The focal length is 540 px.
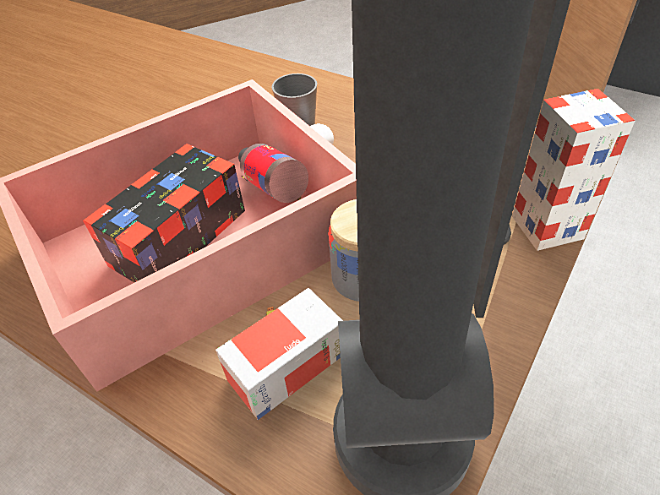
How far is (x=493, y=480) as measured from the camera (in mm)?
1229

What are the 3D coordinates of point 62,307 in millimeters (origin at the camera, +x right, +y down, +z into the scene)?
(-302, 68, 607)

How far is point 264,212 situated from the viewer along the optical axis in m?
0.815

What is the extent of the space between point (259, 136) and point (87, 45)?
60.7cm

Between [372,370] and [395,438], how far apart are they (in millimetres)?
63

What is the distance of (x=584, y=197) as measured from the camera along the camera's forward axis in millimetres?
682

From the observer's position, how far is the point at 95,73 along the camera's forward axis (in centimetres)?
113.7

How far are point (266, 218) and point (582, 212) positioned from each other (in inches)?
16.15

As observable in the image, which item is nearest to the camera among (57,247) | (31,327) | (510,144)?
(510,144)

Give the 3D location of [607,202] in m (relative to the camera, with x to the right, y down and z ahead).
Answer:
(0.934, -0.153, 1.819)

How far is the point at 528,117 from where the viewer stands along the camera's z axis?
0.384 metres

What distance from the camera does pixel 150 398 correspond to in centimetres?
61.8

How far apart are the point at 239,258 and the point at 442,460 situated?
1.020ft

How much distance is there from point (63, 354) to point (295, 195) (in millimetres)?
365

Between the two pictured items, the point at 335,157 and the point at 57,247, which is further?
the point at 57,247

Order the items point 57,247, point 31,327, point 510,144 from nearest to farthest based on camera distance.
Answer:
point 510,144 < point 31,327 < point 57,247

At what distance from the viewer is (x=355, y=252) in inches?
24.70

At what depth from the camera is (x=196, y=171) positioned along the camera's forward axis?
0.743m

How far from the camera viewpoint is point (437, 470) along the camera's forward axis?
1.685 ft

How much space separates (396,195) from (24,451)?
141.2 centimetres

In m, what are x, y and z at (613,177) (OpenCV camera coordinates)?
(1.000, -0.246, 1.900)

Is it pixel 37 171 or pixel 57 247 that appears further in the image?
pixel 57 247
